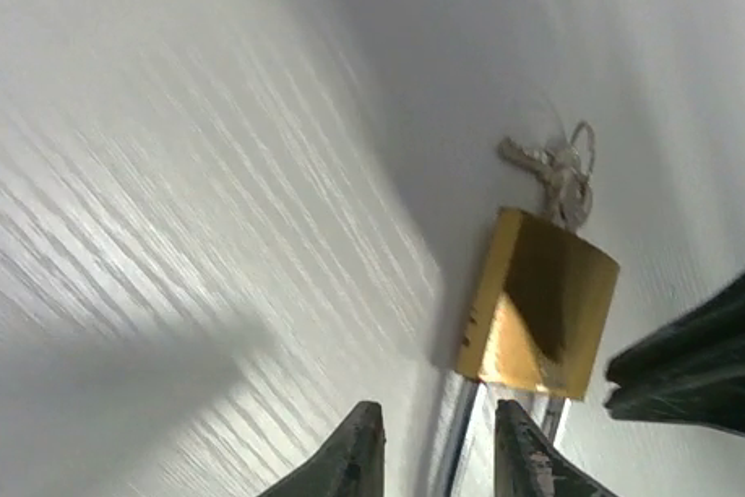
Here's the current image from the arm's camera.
### What is the projected distance from the fingertips to the padlock seen at (544, 294) along the approach direction? A rough figure will do. Don't use digits.
Six centimetres

### Do we move right or left to line up with the padlock seen at (544, 294)?
Right

